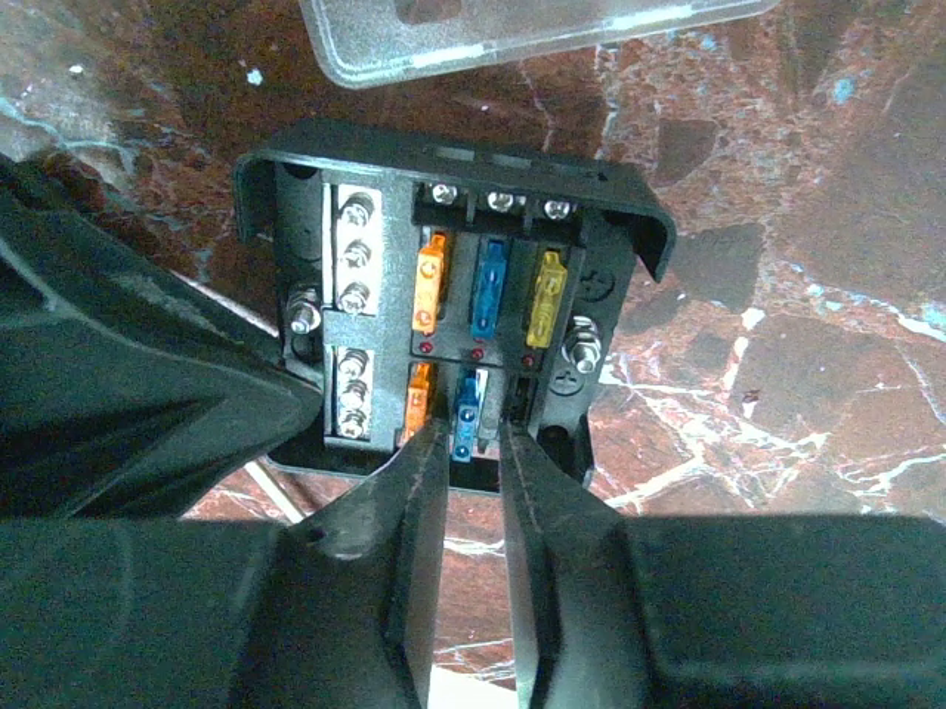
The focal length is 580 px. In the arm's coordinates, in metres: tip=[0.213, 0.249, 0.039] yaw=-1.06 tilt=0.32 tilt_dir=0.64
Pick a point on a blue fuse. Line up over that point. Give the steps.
Blue fuse: pixel (488, 296)
Where the gripper would land: (454, 429)
Error right in the picture ≈ 0.009 m
Error up in the picture ≈ 0.040 m
Picture right, in the arm's axes = (cos(yaw), sin(yaw)) = (cos(-1.06), sin(-1.06)) = (0.489, -0.872)
Picture up, in the arm's axes = (-sin(yaw), cos(yaw)) = (0.872, 0.489)
Move = error right × picture right + error up × picture up = 0.009 × (0.489, -0.872) + 0.040 × (0.872, 0.489) = (0.039, 0.012) m
Target = tip + move = (0.213, 0.249) + (0.039, 0.012) = (0.252, 0.261) m
Distance to move = √(0.039² + 0.012²) = 0.041 m
Lined up already (within 0.02 m)? 0.041 ≥ 0.02, so no
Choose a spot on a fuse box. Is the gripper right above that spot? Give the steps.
Fuse box: pixel (454, 273)
Where the gripper would land: (454, 429)
Error right in the picture ≈ 0.001 m
Error up in the picture ≈ 0.042 m
Picture right, in the arm's axes = (cos(yaw), sin(yaw)) = (cos(-1.06), sin(-1.06)) = (0.489, -0.872)
Picture up, in the arm's axes = (-sin(yaw), cos(yaw)) = (0.872, 0.489)
Move = error right × picture right + error up × picture up = 0.001 × (0.489, -0.872) + 0.042 × (0.872, 0.489) = (0.037, 0.020) m
Target = tip + move = (0.213, 0.249) + (0.037, 0.020) = (0.250, 0.269) m
Distance to move = √(0.037² + 0.020²) = 0.042 m
Lined up (within 0.02 m)? 0.042 ≥ 0.02, so no
